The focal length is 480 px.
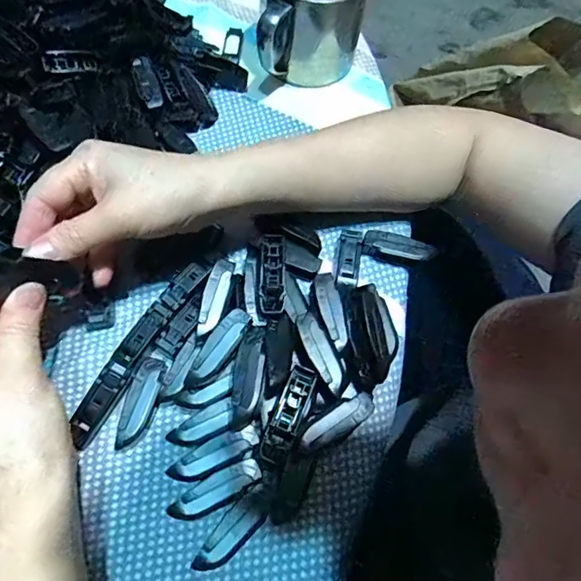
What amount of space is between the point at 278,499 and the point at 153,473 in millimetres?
77

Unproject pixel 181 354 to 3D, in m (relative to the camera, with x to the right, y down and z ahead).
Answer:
(-0.069, 0.039, 0.312)

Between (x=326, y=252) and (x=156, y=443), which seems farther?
(x=326, y=252)

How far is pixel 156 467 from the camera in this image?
301 millimetres

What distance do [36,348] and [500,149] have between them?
12.14 inches

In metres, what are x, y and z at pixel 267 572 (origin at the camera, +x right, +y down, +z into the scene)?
(-0.013, 0.156, 0.285)

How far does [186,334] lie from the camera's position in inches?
12.42

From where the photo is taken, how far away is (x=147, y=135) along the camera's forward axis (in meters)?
0.372

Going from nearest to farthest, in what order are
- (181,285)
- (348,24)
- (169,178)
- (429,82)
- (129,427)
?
(169,178) → (129,427) → (181,285) → (348,24) → (429,82)

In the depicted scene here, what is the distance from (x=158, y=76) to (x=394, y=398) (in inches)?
12.04

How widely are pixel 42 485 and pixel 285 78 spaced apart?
1.148 feet

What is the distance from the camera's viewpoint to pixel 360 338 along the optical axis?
11.96 inches

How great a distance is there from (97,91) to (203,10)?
165 mm

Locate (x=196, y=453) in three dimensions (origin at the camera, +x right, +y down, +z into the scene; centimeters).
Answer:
(-5.5, 9.4, 29.3)

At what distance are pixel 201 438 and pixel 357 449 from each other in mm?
97

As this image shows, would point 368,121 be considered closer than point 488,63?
Yes

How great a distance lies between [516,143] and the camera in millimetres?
319

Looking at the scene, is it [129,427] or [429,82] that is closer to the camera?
[129,427]

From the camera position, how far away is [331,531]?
295 mm

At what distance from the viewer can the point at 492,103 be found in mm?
827

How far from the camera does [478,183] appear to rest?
0.329 meters

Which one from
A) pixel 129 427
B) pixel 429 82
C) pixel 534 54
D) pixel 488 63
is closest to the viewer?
pixel 129 427

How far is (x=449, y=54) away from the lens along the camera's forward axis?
1.655m
